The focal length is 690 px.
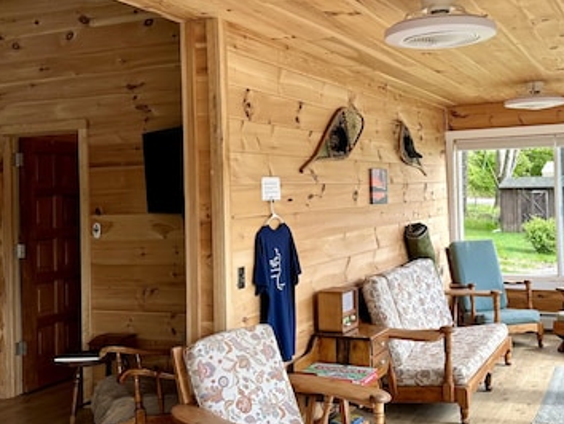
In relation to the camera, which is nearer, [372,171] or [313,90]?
[313,90]

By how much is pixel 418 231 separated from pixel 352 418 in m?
2.35

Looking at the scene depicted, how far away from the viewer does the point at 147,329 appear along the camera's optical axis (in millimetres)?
4587

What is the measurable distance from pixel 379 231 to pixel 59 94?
259cm

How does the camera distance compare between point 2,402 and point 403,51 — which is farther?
point 2,402

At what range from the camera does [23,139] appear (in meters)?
5.33

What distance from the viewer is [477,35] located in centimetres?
280

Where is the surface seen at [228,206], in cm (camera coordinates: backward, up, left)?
(-337, 3, 25)

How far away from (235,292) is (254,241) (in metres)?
0.31

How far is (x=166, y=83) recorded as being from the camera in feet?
14.6

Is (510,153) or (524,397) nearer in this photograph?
(524,397)

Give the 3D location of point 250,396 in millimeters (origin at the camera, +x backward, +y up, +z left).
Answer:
(-3103, -807, 132)

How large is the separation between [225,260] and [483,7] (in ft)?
5.63

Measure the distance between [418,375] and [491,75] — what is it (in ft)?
7.81

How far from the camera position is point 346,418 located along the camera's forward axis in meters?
3.15

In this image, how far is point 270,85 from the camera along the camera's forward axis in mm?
3804

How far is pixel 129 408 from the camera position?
12.2 ft

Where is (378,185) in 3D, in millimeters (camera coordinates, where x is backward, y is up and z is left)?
(-5385, 208, -761)

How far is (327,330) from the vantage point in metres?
4.31

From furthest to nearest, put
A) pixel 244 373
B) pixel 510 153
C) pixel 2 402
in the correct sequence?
1. pixel 510 153
2. pixel 2 402
3. pixel 244 373

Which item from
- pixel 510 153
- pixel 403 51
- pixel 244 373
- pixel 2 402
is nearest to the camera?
pixel 244 373

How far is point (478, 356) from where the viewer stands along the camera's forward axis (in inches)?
184

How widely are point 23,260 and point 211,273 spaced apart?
8.38 feet
